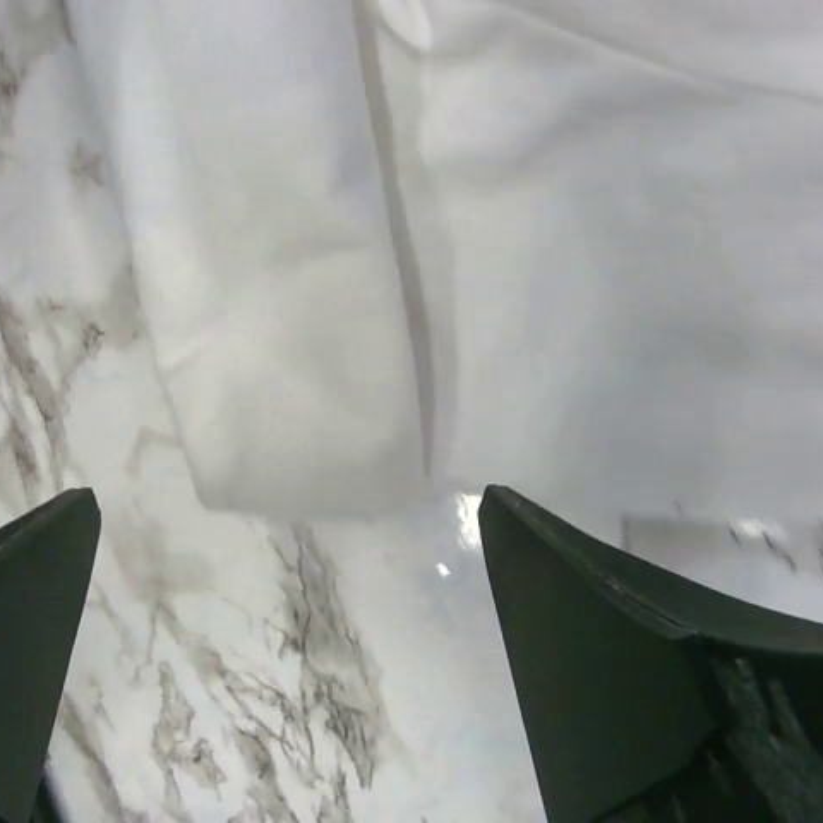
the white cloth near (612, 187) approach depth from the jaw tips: 2.1 inches
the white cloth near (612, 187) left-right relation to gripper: right
